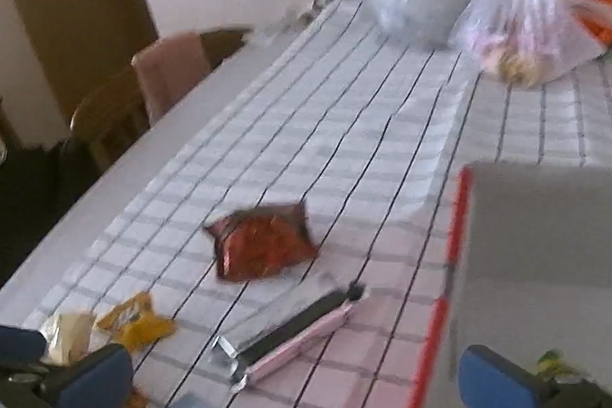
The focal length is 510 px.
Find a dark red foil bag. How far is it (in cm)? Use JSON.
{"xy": [265, 239], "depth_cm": 42.4}
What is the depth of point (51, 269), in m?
0.528
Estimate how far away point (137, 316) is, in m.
0.410
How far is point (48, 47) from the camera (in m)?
2.066
